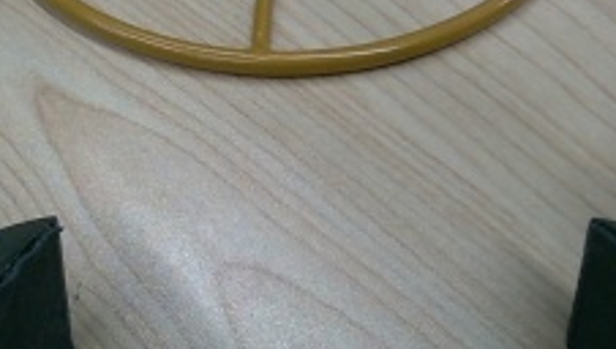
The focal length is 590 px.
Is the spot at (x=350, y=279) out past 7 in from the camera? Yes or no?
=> No.
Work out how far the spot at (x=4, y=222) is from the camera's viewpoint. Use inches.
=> About 4.2 in.
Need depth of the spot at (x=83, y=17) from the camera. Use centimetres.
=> About 13.0 cm.
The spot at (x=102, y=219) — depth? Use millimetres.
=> About 108 mm.
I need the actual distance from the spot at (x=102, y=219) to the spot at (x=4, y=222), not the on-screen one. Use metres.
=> About 0.018 m.
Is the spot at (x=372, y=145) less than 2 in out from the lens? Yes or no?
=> No.
